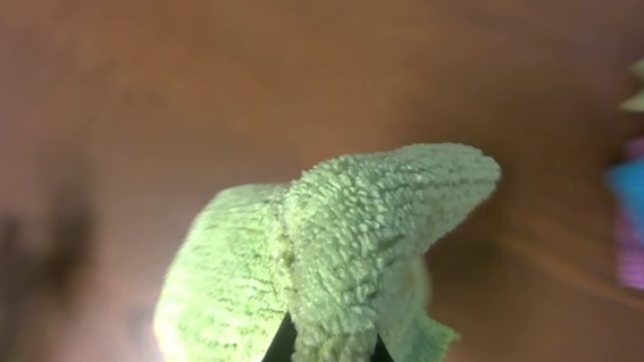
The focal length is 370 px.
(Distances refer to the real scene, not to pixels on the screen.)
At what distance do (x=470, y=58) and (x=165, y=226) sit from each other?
0.35m

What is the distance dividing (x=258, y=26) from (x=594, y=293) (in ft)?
1.33

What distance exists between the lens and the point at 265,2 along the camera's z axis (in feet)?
1.33

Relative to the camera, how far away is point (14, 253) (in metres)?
0.41

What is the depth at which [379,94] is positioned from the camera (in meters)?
0.36

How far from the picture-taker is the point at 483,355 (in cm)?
30.5

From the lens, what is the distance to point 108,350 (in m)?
0.37

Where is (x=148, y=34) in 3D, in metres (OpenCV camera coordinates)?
(-0.202, -0.170, 0.427)

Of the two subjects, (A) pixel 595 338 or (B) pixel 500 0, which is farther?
(B) pixel 500 0

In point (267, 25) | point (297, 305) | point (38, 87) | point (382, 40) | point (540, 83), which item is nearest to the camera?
point (297, 305)

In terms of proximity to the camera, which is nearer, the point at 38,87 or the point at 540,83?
the point at 540,83

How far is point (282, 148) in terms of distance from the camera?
14.62 inches

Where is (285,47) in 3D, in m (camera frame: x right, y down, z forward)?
(-0.038, -0.141, 0.390)

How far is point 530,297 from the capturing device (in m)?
0.31

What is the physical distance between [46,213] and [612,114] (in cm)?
58.0

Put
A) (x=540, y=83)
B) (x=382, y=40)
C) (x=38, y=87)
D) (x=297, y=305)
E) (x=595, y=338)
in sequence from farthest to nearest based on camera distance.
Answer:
(x=38, y=87), (x=382, y=40), (x=540, y=83), (x=595, y=338), (x=297, y=305)

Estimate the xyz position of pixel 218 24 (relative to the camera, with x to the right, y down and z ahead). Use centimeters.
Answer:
(-11.5, -17.5, 41.1)

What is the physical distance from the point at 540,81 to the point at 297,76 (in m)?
0.23

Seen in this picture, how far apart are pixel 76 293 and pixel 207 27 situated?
1.056 feet

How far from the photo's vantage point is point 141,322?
0.37 meters

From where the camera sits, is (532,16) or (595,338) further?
(532,16)

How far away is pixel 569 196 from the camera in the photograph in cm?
31.4

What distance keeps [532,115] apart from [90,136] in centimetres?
46.2
